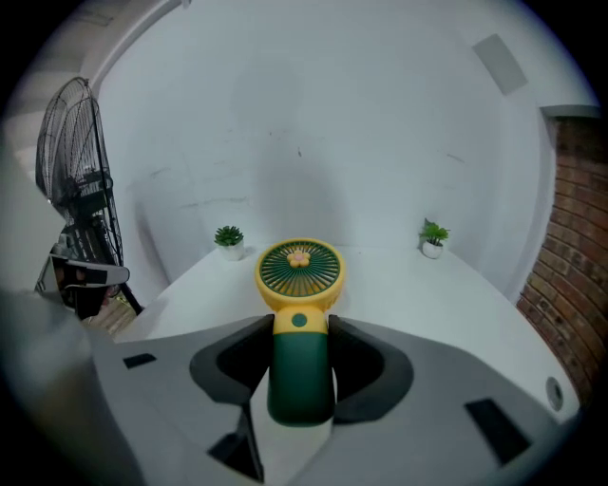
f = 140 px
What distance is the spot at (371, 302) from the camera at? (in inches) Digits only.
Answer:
8.7
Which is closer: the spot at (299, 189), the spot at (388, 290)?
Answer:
spot at (388, 290)
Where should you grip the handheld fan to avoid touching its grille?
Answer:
By its green handle
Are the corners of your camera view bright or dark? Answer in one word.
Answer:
Dark
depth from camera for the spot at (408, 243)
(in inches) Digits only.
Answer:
15.1
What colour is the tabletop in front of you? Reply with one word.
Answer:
White
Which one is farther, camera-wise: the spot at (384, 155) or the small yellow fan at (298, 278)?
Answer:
spot at (384, 155)
